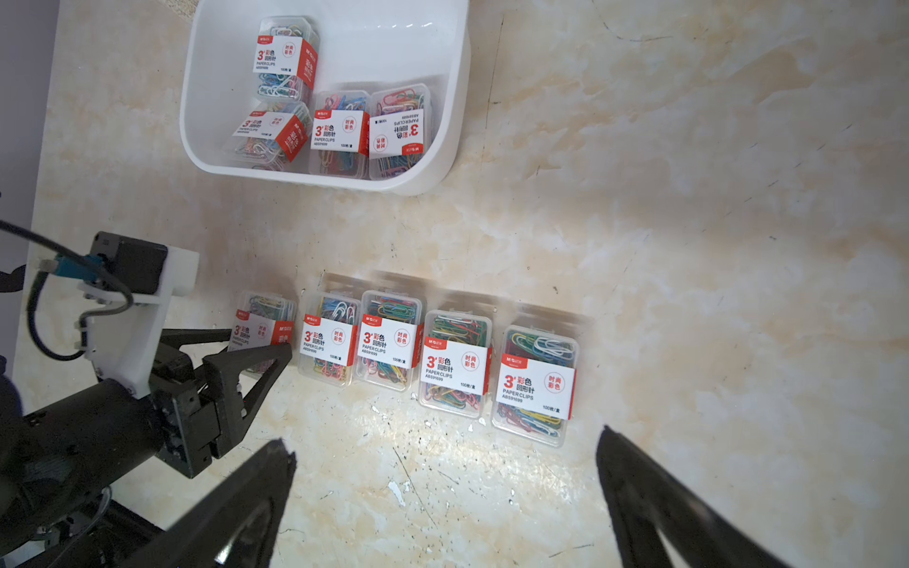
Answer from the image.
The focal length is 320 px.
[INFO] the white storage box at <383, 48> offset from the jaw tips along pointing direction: 29 centimeters
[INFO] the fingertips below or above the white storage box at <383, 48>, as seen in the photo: below
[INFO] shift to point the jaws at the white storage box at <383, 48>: left: 6 centimeters, up: 13 centimeters
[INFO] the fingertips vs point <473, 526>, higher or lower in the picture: higher
